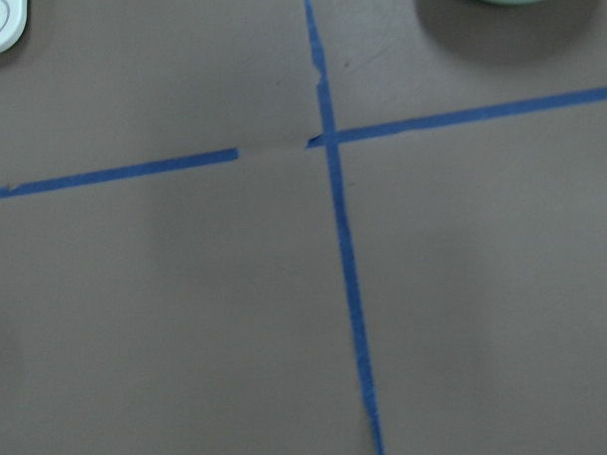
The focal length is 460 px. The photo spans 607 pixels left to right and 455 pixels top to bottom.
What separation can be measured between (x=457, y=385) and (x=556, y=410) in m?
0.07

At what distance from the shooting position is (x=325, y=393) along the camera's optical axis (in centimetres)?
32.2

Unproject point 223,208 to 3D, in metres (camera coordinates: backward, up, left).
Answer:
(-0.350, 0.014, 0.061)

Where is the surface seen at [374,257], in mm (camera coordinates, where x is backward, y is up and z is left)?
(-331, -22, -51)

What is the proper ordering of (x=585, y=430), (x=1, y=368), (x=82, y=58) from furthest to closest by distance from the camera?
(x=82, y=58) → (x=1, y=368) → (x=585, y=430)

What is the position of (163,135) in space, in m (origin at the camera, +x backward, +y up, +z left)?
(-0.365, 0.073, 0.112)

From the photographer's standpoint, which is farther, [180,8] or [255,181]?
[180,8]

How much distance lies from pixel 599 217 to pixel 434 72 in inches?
6.10

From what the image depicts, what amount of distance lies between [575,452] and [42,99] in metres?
0.48

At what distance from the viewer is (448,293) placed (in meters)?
0.32

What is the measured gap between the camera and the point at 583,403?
0.30 m

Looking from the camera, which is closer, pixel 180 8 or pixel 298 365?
pixel 298 365

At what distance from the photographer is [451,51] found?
34.6cm

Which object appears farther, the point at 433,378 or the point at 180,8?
the point at 180,8

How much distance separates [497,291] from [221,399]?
20.9 cm

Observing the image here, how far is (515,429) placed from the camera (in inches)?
11.93

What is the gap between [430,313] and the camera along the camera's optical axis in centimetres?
32.0

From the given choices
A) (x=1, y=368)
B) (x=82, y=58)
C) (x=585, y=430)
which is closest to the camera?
(x=585, y=430)

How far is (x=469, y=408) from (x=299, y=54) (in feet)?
0.95

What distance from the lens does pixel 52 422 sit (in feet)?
1.12

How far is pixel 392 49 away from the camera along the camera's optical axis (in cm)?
35.2

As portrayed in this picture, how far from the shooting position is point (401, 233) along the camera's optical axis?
0.33m

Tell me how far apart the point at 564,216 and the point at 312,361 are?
20.3cm
